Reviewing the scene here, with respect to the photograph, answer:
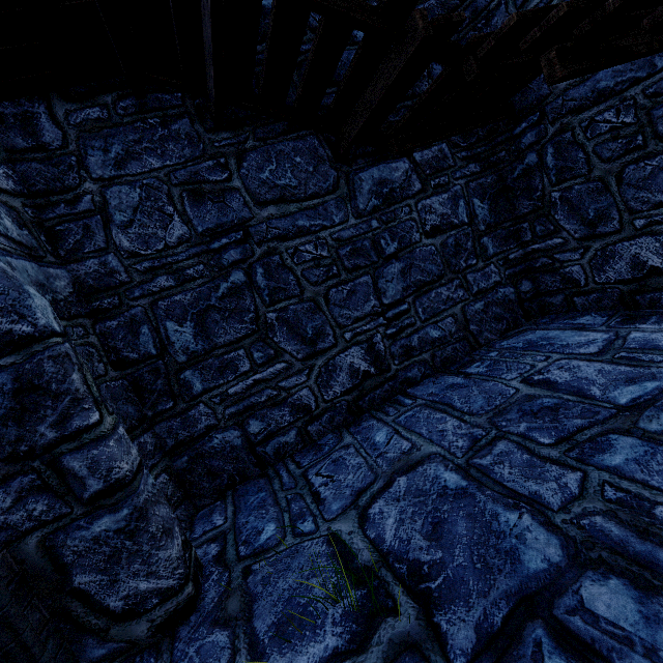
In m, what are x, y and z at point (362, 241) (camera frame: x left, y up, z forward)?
(-0.42, 1.22, 4.52)

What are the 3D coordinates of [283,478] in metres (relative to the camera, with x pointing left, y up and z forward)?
(0.56, -1.70, 3.85)

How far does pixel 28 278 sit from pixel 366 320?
11.6ft

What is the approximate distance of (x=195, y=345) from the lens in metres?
3.91

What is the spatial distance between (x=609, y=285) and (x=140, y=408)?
607 cm

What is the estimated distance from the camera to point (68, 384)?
2.23m

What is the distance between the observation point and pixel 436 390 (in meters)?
4.42

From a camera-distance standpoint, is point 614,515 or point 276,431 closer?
point 614,515

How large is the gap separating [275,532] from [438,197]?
4.72 m

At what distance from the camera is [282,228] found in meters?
4.19

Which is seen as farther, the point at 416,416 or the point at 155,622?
the point at 416,416

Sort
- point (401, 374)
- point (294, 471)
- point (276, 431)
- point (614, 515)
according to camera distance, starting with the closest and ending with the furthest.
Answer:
point (614, 515) → point (294, 471) → point (276, 431) → point (401, 374)

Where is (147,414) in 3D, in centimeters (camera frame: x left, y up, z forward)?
(204, -92, 367)

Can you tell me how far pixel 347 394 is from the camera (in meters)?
4.52

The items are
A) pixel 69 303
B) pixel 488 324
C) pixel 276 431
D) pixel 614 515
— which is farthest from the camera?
pixel 488 324

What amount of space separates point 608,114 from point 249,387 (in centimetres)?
520

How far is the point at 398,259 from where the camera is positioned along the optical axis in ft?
15.4

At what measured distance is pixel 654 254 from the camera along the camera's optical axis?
3.89 metres

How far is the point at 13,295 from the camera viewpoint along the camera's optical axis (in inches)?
83.4

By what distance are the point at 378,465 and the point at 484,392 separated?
1.56 m

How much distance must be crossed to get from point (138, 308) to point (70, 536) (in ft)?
7.42

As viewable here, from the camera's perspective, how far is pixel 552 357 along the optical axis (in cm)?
399

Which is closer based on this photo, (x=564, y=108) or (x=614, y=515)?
(x=614, y=515)
